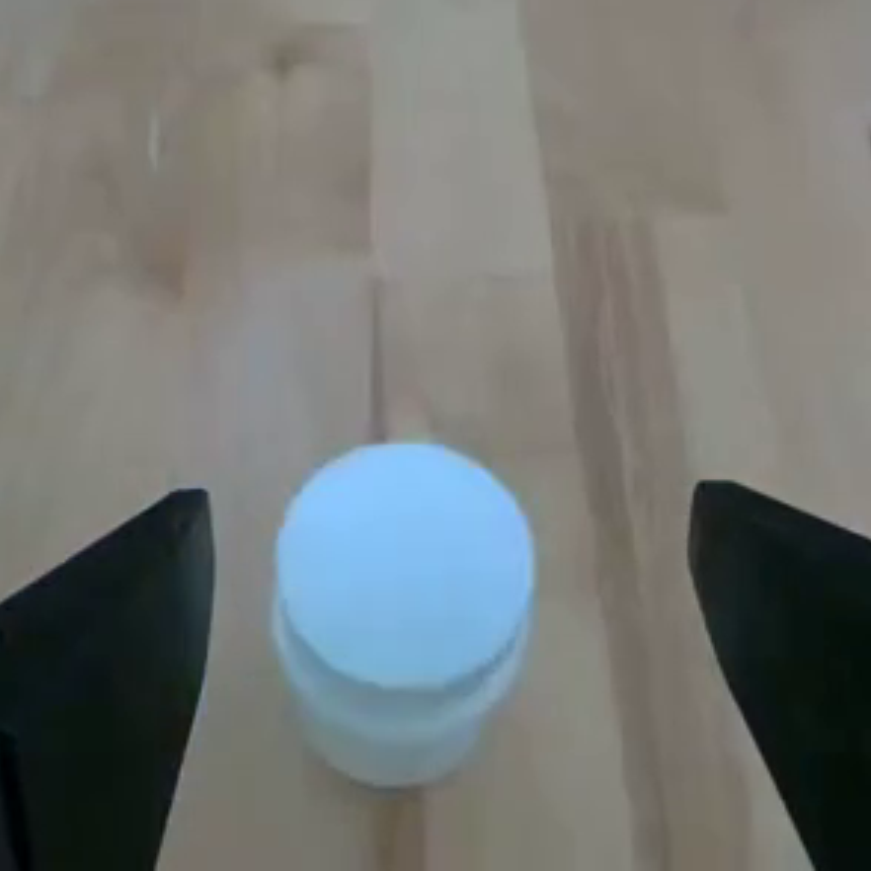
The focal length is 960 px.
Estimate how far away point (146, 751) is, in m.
0.082
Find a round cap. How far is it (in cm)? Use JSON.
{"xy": [404, 543], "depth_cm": 13.1}
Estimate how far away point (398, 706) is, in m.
0.128
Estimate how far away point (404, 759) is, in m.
0.156
